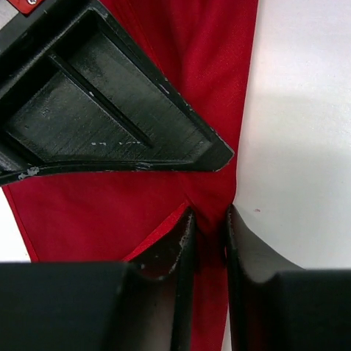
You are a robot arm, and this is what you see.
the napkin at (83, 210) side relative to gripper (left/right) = left
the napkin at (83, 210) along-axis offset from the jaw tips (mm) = 32
